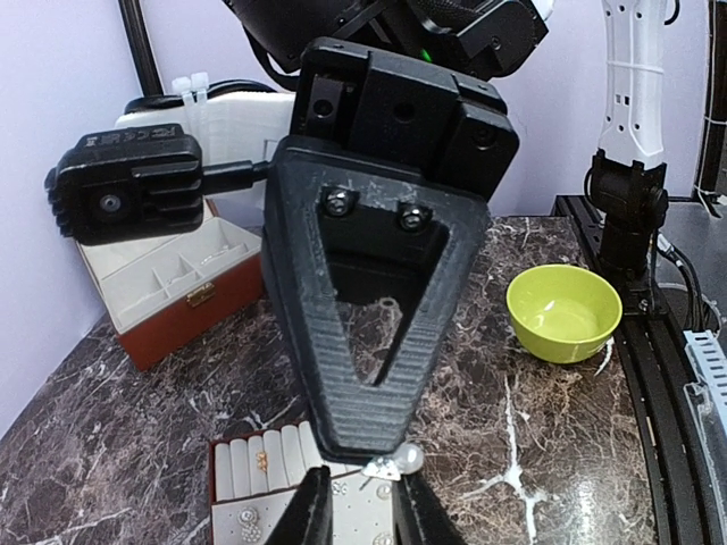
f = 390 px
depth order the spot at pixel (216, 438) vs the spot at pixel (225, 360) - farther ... spot at pixel (225, 360)
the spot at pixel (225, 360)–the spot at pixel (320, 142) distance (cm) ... 35.9
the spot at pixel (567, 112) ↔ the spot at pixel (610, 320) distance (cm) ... 39.1
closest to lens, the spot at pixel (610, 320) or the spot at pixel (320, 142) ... spot at pixel (320, 142)
